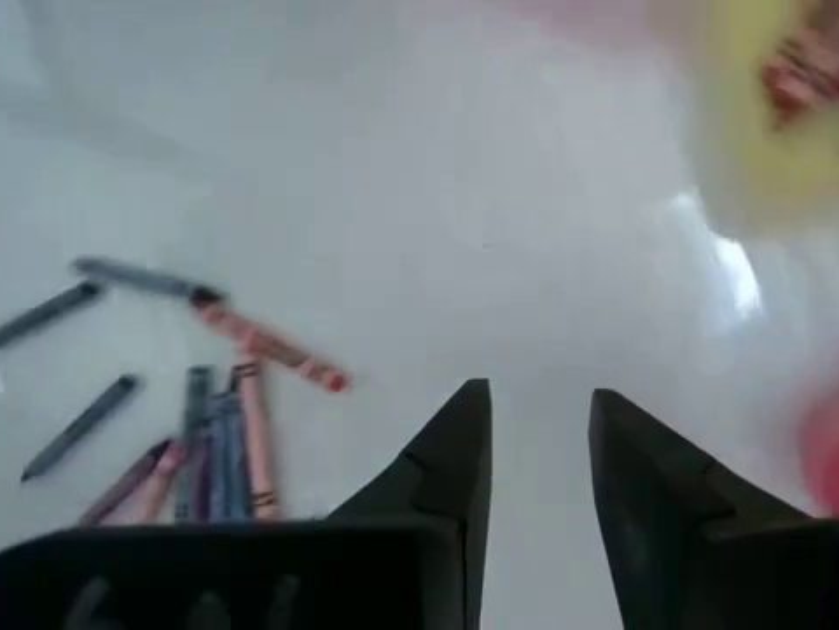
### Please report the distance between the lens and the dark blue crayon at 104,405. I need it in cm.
29.8

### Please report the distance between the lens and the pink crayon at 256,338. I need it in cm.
26.9

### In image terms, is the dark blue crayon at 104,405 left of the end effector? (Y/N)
Y

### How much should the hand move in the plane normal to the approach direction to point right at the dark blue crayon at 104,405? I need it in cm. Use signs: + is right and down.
[-21.5, 9.3]

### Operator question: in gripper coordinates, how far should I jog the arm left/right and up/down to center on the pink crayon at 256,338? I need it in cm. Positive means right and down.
[-12.1, 4.9]

